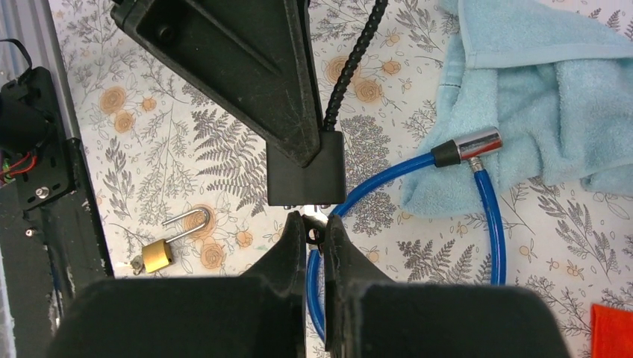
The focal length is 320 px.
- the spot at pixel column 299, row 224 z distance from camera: 128 millimeters
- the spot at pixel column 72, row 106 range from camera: 433 millimeters
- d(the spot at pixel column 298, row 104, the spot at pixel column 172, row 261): 294 millimeters
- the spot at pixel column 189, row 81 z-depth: 122 millimeters
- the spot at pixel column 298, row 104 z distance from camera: 128 millimeters
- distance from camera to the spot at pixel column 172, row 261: 351 millimeters
